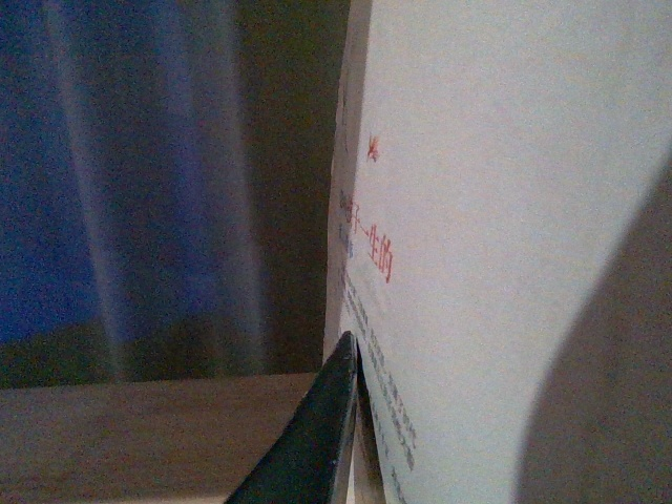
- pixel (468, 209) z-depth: 6.1 cm
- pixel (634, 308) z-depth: 3.6 cm
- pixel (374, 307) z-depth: 9.0 cm
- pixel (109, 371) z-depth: 41.5 cm
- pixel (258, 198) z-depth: 38.9 cm
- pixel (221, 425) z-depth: 30.4 cm
